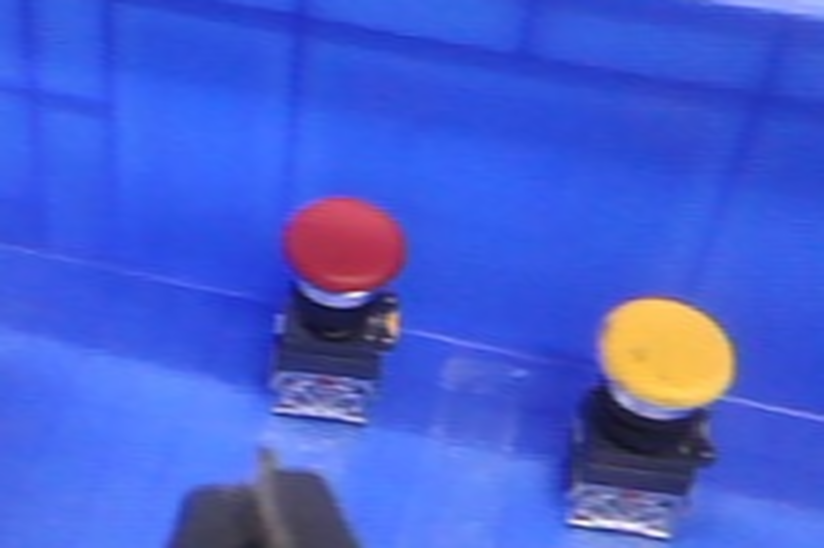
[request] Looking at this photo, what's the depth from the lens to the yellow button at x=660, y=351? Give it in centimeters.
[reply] 39.7
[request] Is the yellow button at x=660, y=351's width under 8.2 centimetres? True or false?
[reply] True
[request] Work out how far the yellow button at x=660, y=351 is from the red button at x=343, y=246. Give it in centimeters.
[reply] 9.9
